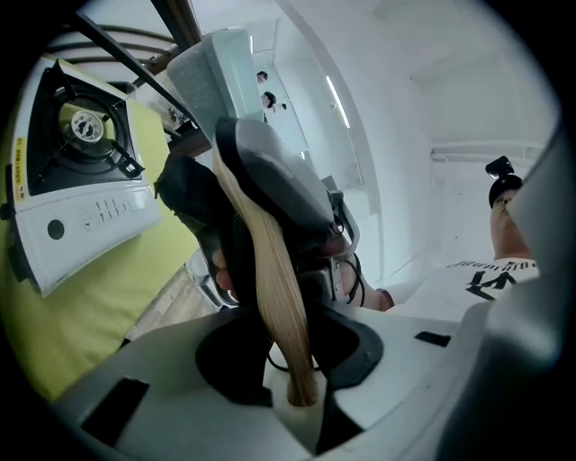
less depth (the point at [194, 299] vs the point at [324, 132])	The point at [194, 299]
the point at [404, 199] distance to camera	1.44 metres
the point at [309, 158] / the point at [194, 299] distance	3.42 metres
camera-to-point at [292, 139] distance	2.84 metres
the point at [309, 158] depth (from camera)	3.04 metres
